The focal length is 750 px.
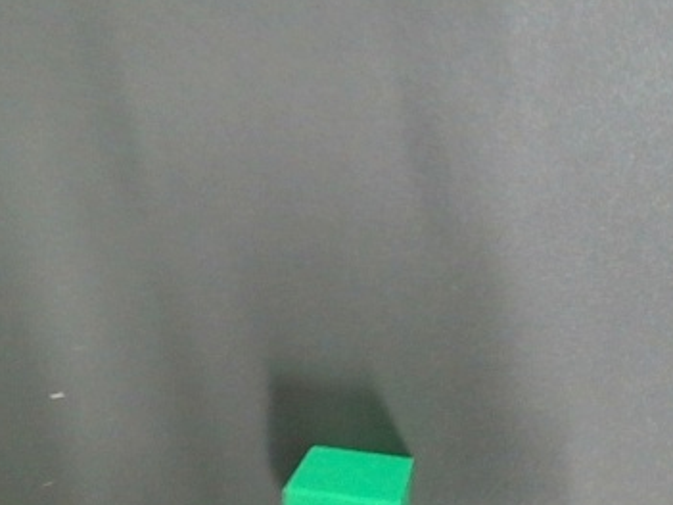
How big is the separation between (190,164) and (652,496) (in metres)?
0.183

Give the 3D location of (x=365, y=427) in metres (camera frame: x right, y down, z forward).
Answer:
(0.010, 0.058, 0.245)

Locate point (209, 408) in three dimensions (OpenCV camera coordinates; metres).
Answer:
(-0.043, 0.054, 0.255)

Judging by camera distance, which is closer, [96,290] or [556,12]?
[556,12]

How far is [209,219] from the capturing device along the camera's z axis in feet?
0.807

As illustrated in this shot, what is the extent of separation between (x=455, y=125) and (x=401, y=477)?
4.34 inches

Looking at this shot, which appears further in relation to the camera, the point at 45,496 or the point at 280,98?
the point at 45,496

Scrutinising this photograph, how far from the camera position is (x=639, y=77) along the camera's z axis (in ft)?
0.700

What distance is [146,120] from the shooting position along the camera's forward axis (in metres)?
0.246

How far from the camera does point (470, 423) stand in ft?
0.776

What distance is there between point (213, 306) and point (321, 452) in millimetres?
60

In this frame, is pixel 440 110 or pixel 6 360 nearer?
pixel 440 110

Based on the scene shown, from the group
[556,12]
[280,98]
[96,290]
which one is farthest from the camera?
[96,290]

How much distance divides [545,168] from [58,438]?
0.192m

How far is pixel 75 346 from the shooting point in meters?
0.262

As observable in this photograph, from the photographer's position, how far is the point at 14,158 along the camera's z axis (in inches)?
10.13

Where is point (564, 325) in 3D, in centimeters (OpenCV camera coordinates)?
(7.1, 2.3, 22.6)

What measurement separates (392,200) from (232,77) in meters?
0.062

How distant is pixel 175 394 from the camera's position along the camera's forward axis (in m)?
0.257

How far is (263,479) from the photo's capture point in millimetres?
254

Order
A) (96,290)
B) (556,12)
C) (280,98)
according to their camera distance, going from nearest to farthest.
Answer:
(556,12) → (280,98) → (96,290)

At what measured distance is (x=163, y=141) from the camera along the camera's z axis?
9.68 inches

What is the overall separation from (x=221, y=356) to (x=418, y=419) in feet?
0.228
